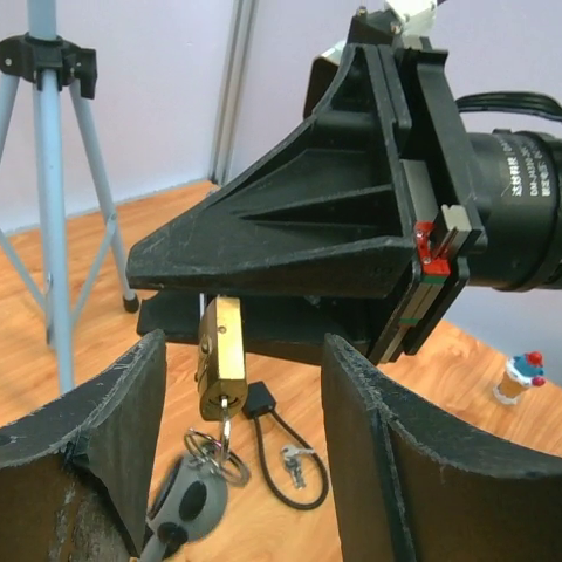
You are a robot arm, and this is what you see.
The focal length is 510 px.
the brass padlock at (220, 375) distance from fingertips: 0.021 metres
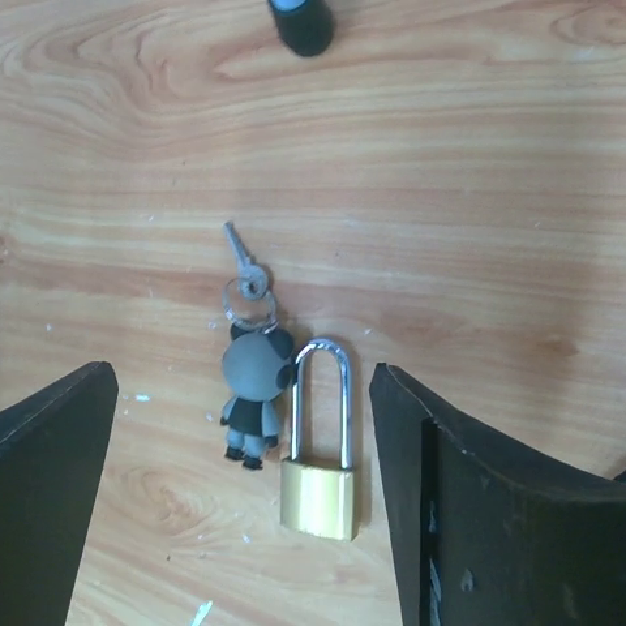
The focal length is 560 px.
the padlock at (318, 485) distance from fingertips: 0.078 metres
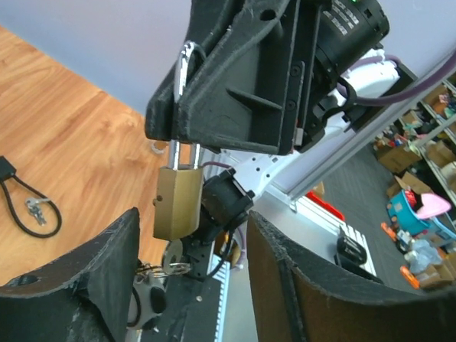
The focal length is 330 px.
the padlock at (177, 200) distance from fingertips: 0.032 metres
